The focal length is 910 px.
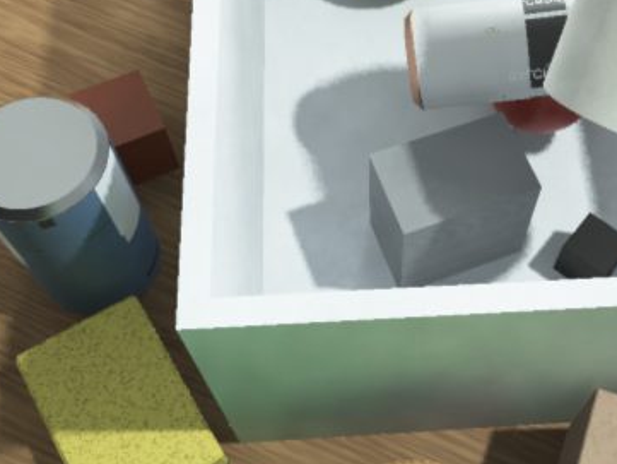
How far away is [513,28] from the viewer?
0.444 metres

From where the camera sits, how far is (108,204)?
438 mm

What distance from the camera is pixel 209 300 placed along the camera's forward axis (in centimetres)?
33.4

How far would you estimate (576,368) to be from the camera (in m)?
0.388

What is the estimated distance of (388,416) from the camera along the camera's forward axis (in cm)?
44.7
